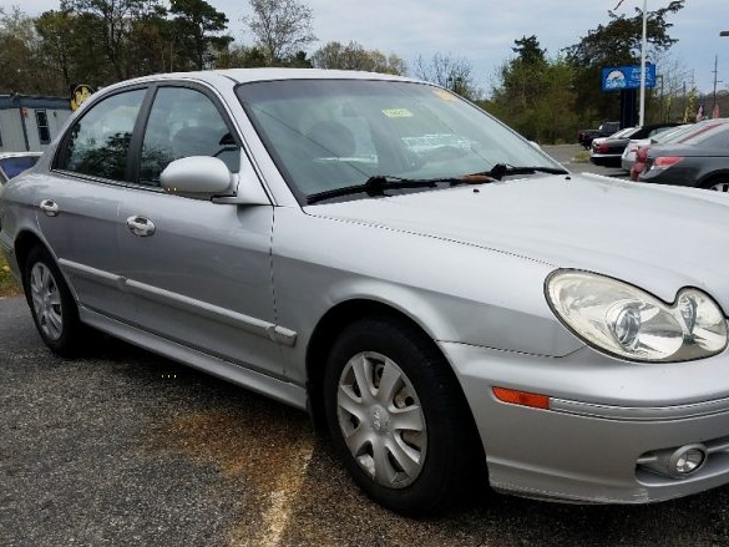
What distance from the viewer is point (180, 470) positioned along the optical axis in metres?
3.14

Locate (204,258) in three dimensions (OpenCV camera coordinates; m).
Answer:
(-0.66, -0.06, 3.25)

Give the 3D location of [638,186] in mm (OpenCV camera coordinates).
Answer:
(1266, -403, 3499)

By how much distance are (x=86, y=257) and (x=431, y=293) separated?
2.46 metres

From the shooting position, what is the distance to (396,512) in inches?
103

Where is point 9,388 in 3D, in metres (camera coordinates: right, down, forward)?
(-1.96, 0.64, 4.35)

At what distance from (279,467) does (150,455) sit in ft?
2.00

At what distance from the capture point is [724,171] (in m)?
8.93

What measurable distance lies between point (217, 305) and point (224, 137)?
2.35ft

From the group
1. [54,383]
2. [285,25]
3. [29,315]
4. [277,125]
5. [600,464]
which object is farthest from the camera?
[285,25]

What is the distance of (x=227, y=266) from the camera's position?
10.3ft

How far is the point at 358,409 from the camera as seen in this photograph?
2.66m

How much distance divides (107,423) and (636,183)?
2758 mm

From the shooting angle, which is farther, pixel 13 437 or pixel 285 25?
pixel 285 25

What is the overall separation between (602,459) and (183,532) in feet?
4.74

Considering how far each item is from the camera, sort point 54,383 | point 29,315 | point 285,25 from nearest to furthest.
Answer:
point 54,383 → point 29,315 → point 285,25

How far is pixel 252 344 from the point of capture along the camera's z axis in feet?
10.3

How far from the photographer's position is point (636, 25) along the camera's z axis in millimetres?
50684

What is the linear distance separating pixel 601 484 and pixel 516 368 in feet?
1.34

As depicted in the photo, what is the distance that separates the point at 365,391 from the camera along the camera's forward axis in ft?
8.58

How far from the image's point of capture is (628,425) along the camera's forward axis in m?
2.02

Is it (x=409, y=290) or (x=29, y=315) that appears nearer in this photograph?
(x=409, y=290)
